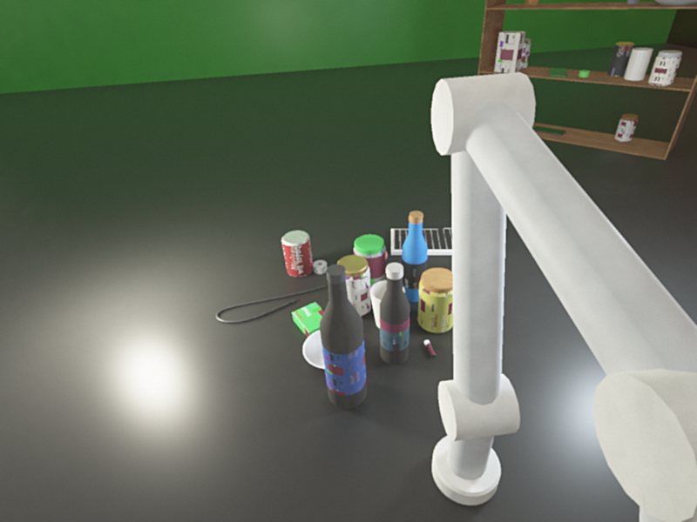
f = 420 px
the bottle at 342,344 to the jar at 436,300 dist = 10.9 inches
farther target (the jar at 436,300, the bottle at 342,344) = the jar
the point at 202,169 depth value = 73.1 inches
